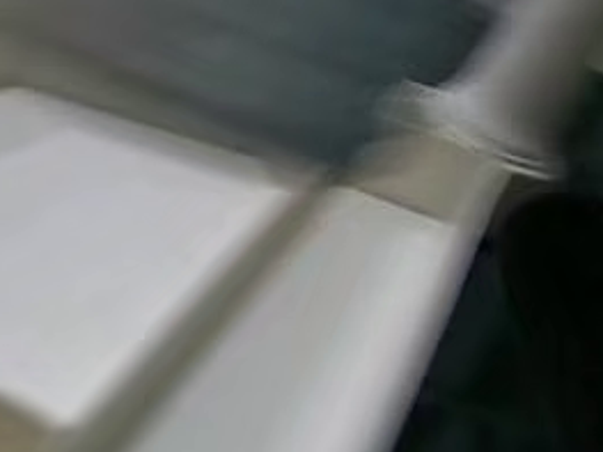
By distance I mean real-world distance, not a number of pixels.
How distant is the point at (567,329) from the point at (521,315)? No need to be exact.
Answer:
My estimate is 1 cm.
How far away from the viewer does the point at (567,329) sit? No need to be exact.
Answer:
Around 9 cm.
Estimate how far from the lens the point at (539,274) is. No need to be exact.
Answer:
About 10 cm.
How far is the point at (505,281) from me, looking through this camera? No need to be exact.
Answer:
Somewhere near 11 cm.
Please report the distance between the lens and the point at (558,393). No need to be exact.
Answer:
It's roughly 10 cm from the lens.
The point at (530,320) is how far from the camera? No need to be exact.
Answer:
Maybe 10 cm.
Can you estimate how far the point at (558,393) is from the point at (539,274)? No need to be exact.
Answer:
They're about 1 cm apart.
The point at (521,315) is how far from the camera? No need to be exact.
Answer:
I'd estimate 10 cm.
